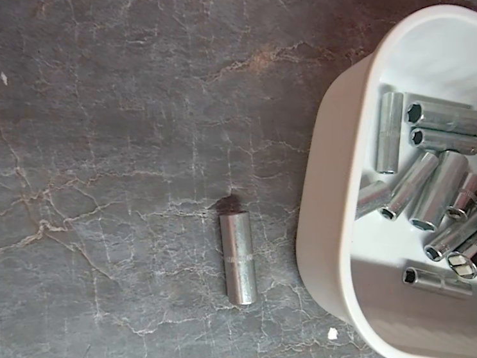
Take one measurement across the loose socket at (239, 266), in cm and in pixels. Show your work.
Actual span ≈ 4.8 cm
Endpoints: (234, 212), (243, 304)
Apparent span = √((243 - 234)² + (304 - 212)²) = 92 px
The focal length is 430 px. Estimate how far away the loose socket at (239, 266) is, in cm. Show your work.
Distance = focal length × actual span / apparent span = 430 × 4.8 / 92 = 22.4 cm
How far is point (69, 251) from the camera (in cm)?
22.9
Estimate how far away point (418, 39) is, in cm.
22.5
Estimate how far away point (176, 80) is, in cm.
24.2
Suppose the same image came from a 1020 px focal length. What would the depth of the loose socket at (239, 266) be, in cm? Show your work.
Distance = focal length × actual span / apparent span = 1020 × 4.8 / 92 = 53.2 cm
